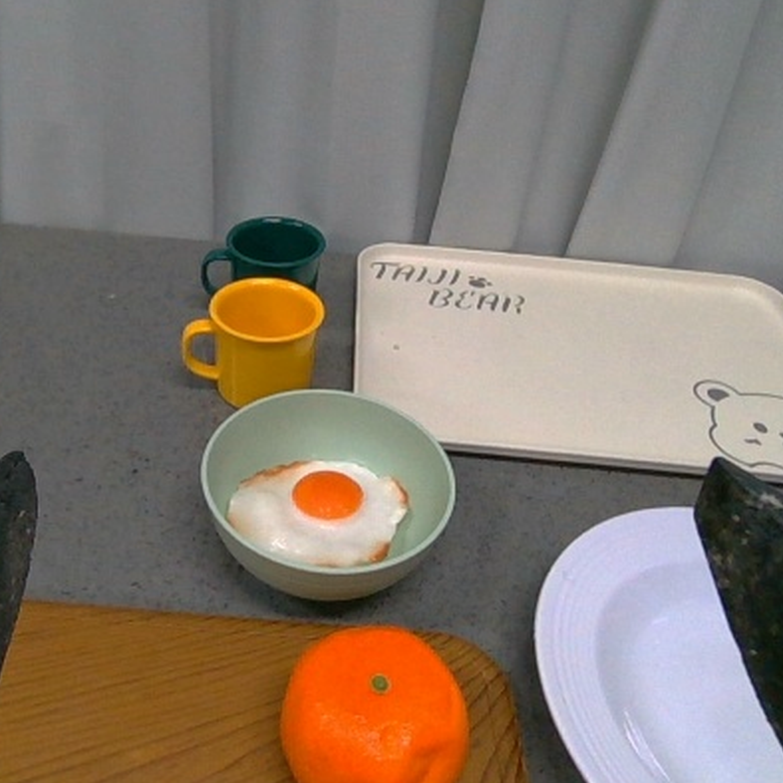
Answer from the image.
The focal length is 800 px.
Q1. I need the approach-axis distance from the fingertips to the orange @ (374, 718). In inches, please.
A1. 4.2 inches.

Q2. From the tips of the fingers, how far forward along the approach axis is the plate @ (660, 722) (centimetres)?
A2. 14.8 centimetres.

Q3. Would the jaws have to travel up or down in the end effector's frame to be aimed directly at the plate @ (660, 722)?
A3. Down.

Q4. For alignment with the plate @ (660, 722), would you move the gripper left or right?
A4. Right.

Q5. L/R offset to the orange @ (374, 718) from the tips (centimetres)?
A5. 2.3 centimetres to the right.

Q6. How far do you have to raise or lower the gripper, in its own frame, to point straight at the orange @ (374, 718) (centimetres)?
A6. 20.6 centimetres down.

